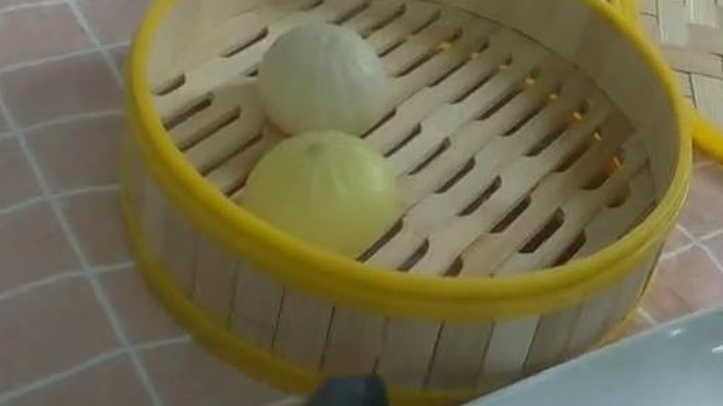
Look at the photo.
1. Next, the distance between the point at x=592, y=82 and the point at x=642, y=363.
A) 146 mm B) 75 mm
A)
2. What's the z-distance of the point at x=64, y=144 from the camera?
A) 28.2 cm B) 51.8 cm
B)
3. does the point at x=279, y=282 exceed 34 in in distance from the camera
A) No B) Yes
A)
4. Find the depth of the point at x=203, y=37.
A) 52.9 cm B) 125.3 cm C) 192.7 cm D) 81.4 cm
A)
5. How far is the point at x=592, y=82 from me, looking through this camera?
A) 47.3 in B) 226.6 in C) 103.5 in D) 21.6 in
D)
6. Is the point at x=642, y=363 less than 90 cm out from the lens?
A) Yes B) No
A)
